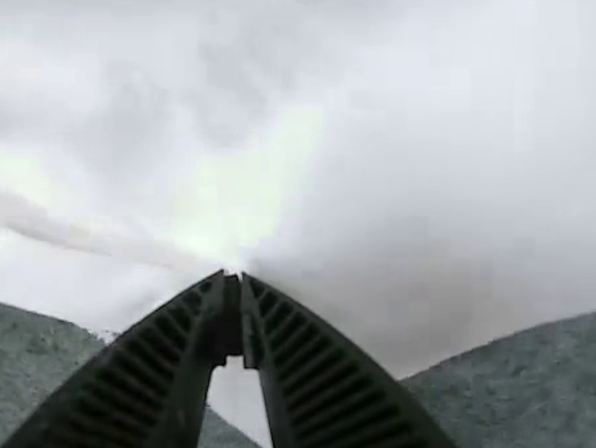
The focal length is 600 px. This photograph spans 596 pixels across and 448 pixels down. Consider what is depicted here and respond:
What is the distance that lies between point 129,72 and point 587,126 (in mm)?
97

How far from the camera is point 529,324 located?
154 mm

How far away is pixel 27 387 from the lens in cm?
19.7

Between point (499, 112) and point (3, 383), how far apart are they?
0.576 feet

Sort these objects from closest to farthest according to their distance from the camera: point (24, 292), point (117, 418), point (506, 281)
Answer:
1. point (117, 418)
2. point (506, 281)
3. point (24, 292)

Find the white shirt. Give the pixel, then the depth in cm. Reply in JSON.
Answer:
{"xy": [432, 118], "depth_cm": 12.9}

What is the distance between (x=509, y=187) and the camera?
13.5 centimetres

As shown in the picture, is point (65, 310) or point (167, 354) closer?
point (167, 354)

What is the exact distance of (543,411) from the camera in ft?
0.558

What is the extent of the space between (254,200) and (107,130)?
39mm

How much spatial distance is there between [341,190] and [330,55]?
0.032m

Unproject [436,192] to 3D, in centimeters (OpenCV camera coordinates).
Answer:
(3.1, -0.7, 13.8)

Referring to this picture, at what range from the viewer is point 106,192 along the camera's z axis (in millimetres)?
152

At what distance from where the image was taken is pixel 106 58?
0.432 feet

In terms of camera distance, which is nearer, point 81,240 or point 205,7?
point 205,7

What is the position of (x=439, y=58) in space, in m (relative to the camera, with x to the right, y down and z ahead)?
(0.028, -0.033, 0.122)

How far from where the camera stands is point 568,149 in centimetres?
12.9

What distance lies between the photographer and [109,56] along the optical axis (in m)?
0.131
